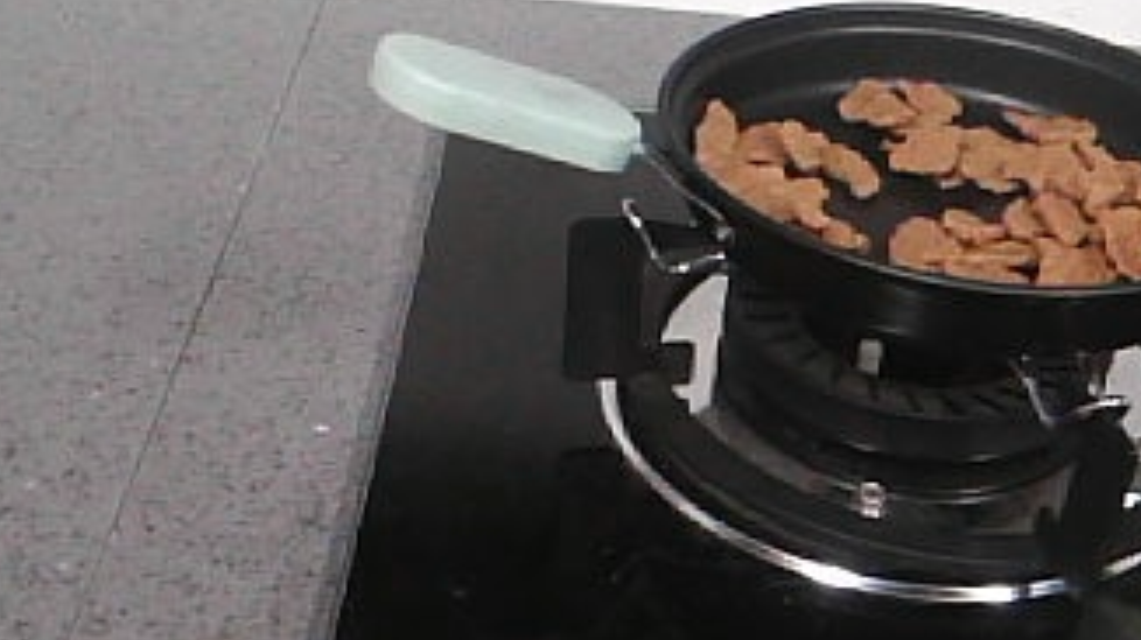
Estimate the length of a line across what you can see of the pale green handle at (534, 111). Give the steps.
Actual size ≈ 6.2 cm
Edges: (371, 66), (637, 140)
Size in the image = √((637 − 371)² + (140 − 66)²) = 276 px
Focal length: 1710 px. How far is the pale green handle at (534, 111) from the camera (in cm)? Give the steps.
Distance = focal length × actual size / size in the image = 1710 × 6.2 / 276 = 38.4 cm
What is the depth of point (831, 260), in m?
0.387
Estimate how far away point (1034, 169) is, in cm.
47.7
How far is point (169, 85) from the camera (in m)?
0.617
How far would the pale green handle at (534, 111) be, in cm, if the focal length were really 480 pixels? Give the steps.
Distance = focal length × actual size / size in the image = 480 × 6.2 / 276 = 10.8 cm
